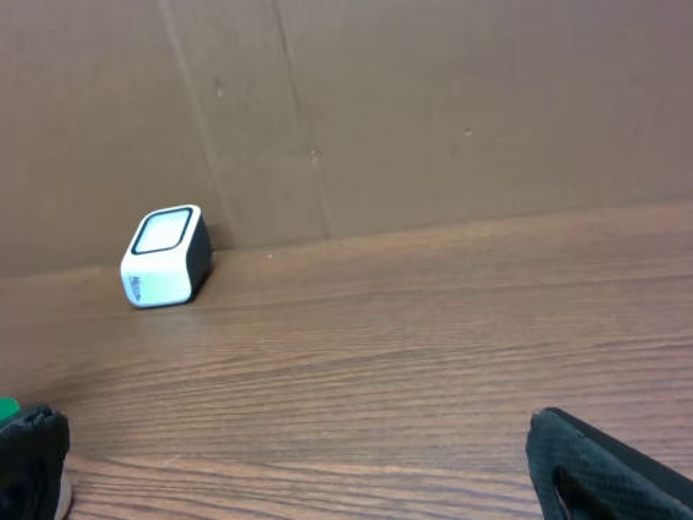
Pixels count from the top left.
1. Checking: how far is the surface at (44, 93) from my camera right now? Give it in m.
0.636 m
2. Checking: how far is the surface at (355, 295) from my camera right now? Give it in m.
0.507 m
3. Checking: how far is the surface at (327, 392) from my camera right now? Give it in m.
0.379 m
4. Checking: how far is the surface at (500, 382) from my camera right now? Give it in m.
0.358 m
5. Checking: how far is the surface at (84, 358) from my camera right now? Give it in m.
0.493 m
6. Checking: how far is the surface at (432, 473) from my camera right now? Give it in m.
0.298 m
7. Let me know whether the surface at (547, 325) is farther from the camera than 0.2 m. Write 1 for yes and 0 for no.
1
